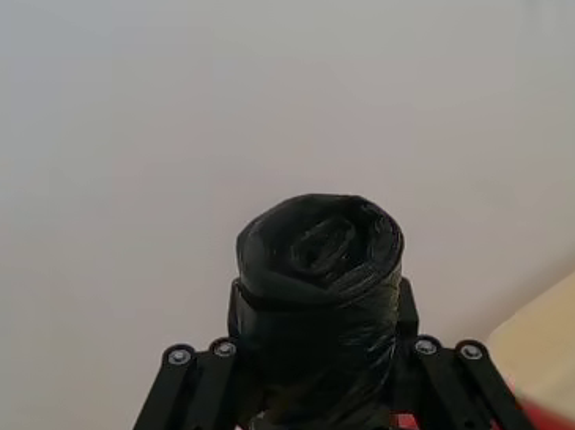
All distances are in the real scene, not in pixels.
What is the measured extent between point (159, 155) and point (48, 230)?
0.220 feet

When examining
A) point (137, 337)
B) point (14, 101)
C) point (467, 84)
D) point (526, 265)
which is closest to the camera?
point (14, 101)

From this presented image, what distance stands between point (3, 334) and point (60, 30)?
146 millimetres

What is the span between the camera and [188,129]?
0.34 metres

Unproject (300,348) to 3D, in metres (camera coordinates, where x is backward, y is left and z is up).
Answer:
(-0.146, -0.003, -0.031)

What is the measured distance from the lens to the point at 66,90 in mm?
299

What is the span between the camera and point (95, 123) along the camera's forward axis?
308 millimetres

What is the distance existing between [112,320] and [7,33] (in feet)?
0.48

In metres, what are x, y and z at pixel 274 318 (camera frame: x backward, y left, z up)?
(-0.145, 0.003, -0.024)

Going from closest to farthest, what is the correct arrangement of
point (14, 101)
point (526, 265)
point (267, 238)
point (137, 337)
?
1. point (267, 238)
2. point (14, 101)
3. point (137, 337)
4. point (526, 265)

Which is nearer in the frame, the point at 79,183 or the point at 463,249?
the point at 79,183

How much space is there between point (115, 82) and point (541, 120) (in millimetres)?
353

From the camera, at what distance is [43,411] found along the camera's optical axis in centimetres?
31.5

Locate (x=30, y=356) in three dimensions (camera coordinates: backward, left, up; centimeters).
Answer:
(-30.8, 12.6, -7.0)

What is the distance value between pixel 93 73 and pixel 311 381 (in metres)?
0.21

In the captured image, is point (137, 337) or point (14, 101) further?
point (137, 337)

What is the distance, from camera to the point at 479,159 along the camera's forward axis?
0.47 meters

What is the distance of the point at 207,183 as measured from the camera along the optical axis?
345 mm

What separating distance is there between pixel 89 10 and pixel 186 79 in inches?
2.29

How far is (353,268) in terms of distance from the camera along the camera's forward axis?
0.15 m

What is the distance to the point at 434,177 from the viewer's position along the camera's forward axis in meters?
0.45

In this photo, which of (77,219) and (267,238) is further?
(77,219)

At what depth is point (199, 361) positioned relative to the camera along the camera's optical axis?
0.503ft
